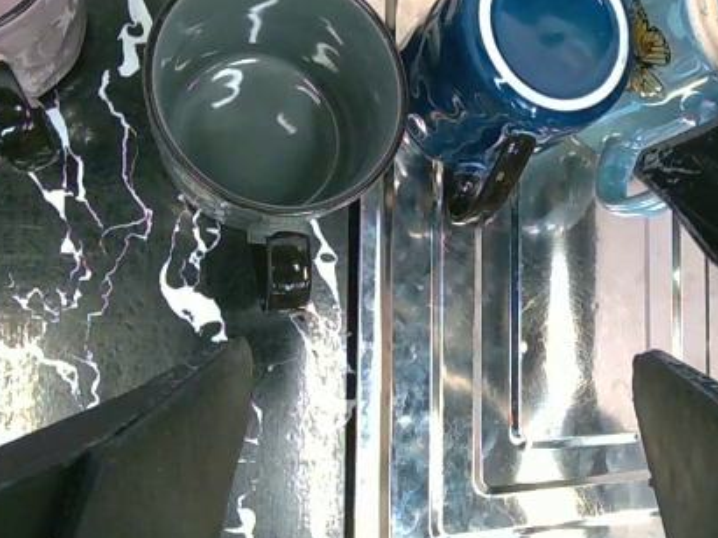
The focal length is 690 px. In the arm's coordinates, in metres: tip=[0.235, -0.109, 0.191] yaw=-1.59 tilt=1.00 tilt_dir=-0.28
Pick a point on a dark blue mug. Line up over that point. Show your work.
Dark blue mug: at (519, 56)
Where the gripper would land: (298, 341)
Gap right in the image ≈ 0.068 m
Gap up in the image ≈ 0.115 m
Image right, in the arm's axes = (cos(yaw), sin(yaw)) = (cos(-1.59), sin(-1.59)) = (-0.019, -1.000)
Image up, in the arm's axes = (-sin(yaw), cos(yaw)) = (1.000, -0.019)
Move = gap right × image right + gap up × image up = 0.068 × (-0.019, -1.000) + 0.115 × (1.000, -0.019) = (0.114, -0.070) m
Target = tip + move = (0.235, -0.109) + (0.114, -0.070) = (0.349, -0.179) m
Length of the move = √(0.114² + (-0.070)²) = 0.134 m
Lined up before the move (within 0.02 m)? 0.134 ≥ 0.02, so no
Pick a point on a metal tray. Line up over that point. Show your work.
Metal tray: at (508, 510)
Where the gripper would land: (298, 341)
Gap right in the image ≈ 0.110 m
Gap up in the image ≈ -0.086 m
Image right, in the arm's axes = (cos(yaw), sin(yaw)) = (cos(-1.59), sin(-1.59)) = (-0.019, -1.000)
Image up, in the arm's axes = (-sin(yaw), cos(yaw)) = (1.000, -0.019)
Move = gap right × image right + gap up × image up = 0.110 × (-0.019, -1.000) + (-0.086) × (1.000, -0.019) = (-0.088, -0.108) m
Target = tip + move = (0.235, -0.109) + (-0.088, -0.108) = (0.147, -0.217) m
Length of the move = √((-0.088)² + (-0.108)²) = 0.139 m
Lined up before the move (within 0.02 m)? 0.139 ≥ 0.02, so no
